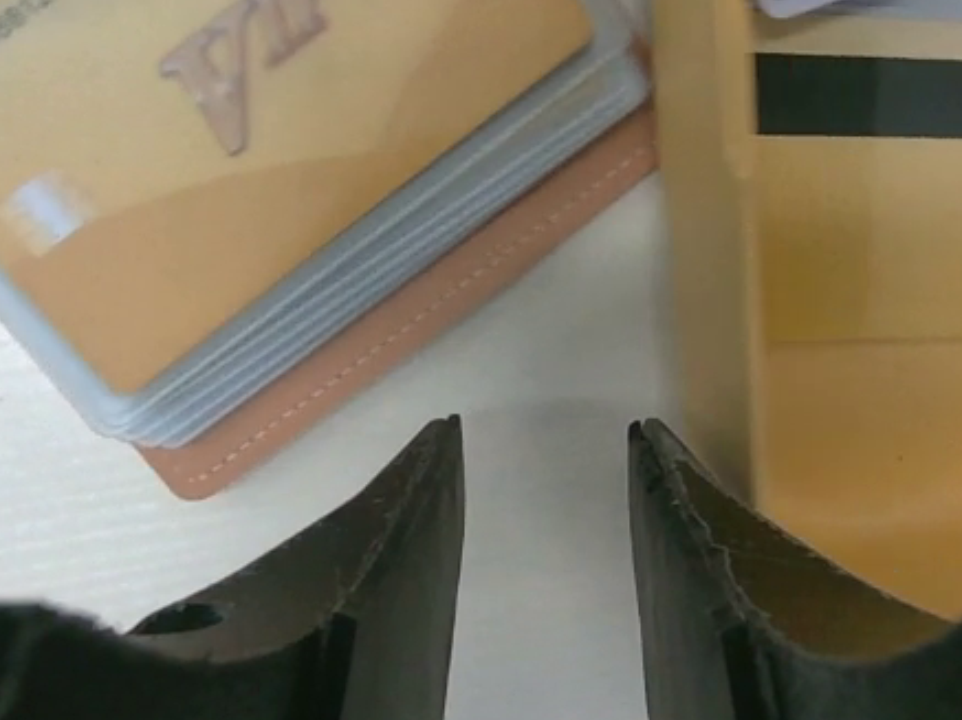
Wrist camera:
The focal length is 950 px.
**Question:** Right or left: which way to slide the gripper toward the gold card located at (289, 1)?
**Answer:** left

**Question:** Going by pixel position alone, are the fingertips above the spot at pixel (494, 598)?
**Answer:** yes

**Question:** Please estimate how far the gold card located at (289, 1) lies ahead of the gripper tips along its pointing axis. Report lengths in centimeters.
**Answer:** around 3.2 cm

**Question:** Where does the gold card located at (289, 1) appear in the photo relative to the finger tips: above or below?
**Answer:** above

